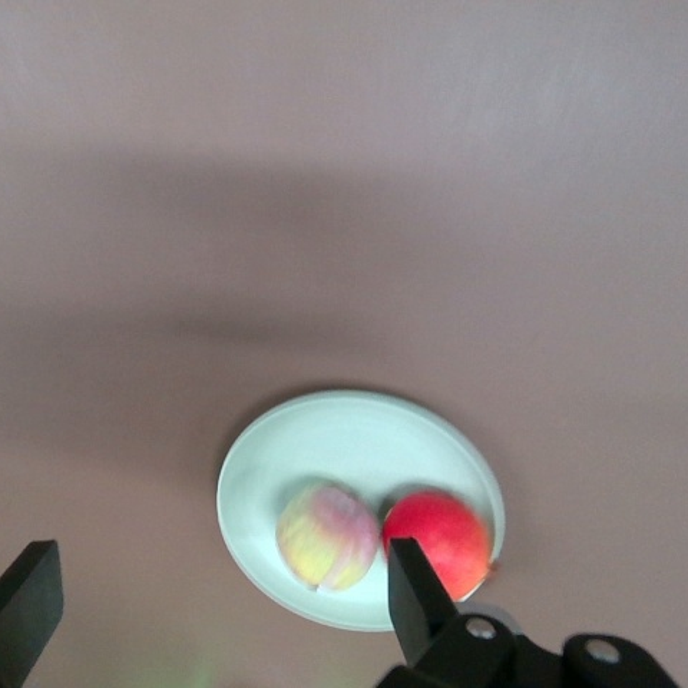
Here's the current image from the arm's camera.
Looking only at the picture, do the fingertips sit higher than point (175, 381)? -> No.
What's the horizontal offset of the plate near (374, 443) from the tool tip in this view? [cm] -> From here, 10.2 centimetres right.
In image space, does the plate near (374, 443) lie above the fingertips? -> Yes.
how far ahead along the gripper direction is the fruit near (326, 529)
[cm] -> That'd be 22.7 centimetres.
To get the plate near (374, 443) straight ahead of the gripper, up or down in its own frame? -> In gripper coordinates, pointing straight at the plate near (374, 443) requires the gripper to move down.
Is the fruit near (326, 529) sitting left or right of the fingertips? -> Right, I think.
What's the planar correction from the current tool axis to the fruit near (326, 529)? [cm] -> It's 6.0 centimetres right and 10.0 centimetres down in the gripper's frame.
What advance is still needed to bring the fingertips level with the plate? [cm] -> The plate is 26.5 centimetres ahead.
